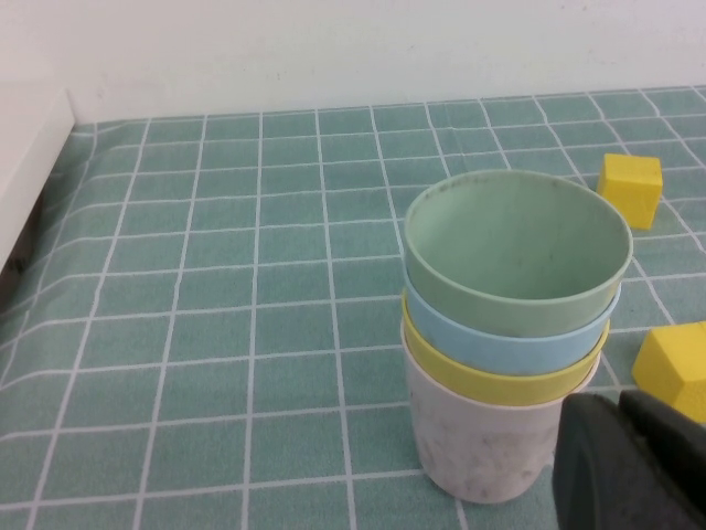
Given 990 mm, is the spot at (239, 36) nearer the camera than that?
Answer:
Yes
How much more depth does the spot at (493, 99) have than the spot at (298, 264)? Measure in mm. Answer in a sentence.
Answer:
Relative to the camera, the spot at (493, 99) is deeper than the spot at (298, 264) by 188 mm.
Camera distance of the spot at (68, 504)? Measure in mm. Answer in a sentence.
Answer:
Measured from the camera, the spot at (68, 504) is 323 mm away.
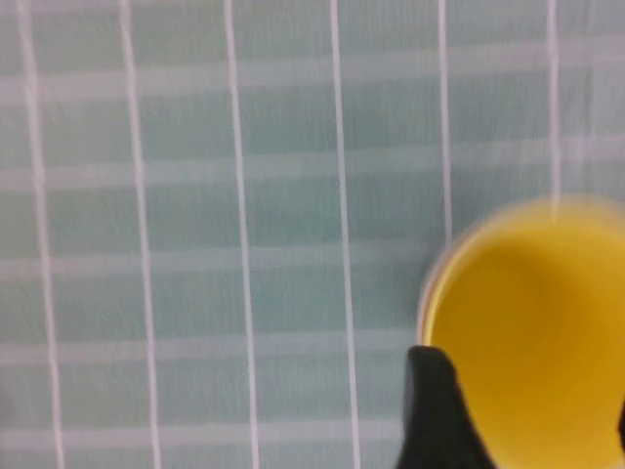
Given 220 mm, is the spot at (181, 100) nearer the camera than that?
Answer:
No
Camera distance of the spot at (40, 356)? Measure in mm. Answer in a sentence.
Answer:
Measured from the camera, the spot at (40, 356) is 315 mm away.
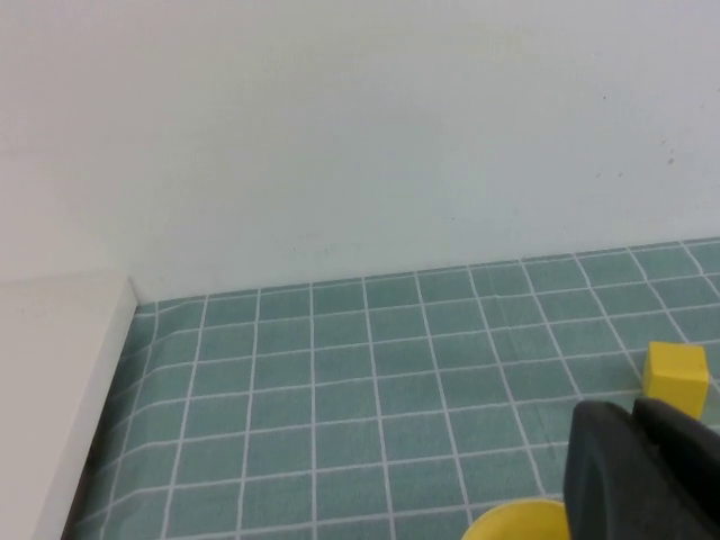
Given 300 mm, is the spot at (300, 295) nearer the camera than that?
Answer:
No
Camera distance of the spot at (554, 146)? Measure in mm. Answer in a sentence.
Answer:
Measured from the camera, the spot at (554, 146) is 609 mm away.
